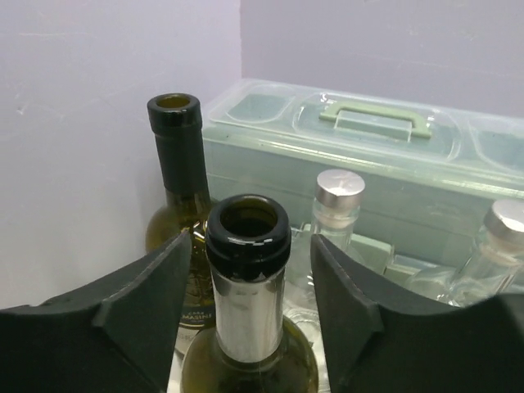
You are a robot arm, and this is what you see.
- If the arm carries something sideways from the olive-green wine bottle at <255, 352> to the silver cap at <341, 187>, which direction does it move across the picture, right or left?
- Right.
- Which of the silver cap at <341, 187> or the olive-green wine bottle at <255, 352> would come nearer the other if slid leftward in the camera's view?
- The silver cap.
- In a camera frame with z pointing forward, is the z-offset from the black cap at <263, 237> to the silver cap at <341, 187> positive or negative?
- Positive.
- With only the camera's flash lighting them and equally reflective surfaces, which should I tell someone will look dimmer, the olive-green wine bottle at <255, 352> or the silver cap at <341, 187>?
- The silver cap.
